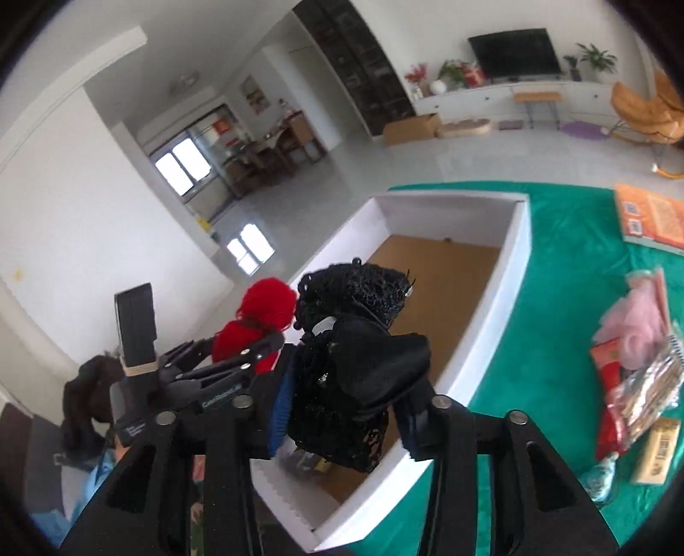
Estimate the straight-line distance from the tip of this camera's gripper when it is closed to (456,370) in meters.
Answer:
0.131

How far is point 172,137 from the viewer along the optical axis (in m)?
3.828

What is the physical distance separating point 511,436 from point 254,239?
3.103m

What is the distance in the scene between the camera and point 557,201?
37.3cm

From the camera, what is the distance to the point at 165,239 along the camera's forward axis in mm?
1761

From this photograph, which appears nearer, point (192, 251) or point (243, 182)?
point (192, 251)

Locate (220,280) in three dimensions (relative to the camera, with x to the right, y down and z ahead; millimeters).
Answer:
(-1030, -27, 2152)

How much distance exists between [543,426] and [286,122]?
455.2 centimetres

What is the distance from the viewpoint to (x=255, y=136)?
4.692m

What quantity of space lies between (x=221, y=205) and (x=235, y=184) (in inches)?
19.87

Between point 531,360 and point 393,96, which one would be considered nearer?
point 531,360

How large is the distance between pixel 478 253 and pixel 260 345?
36.9cm

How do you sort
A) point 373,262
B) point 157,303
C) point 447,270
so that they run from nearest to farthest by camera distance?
1. point 447,270
2. point 373,262
3. point 157,303

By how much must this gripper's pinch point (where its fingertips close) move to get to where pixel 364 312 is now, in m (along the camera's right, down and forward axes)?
(0.012, -0.022, 0.003)

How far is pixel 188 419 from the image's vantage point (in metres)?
0.069

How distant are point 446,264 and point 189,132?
5695mm

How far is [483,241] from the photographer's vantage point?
1.307 ft

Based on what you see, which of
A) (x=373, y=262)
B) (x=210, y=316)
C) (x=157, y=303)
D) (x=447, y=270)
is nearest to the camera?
(x=447, y=270)

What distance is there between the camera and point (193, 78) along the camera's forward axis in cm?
297.3

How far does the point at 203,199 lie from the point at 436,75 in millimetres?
4558

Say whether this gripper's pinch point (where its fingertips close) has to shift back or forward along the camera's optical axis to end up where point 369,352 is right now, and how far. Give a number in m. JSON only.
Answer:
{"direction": "back", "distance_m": 0.038}

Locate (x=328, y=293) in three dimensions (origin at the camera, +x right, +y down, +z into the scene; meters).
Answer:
(-0.006, 0.005, 0.141)

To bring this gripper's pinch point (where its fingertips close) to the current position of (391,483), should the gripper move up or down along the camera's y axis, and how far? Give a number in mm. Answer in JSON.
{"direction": "down", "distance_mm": 131}

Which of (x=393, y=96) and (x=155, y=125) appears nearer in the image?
(x=393, y=96)

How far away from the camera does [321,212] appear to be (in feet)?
8.094

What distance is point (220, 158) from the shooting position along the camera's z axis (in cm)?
465.1

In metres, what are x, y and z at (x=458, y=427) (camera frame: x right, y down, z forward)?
(0.035, 0.043, 0.064)
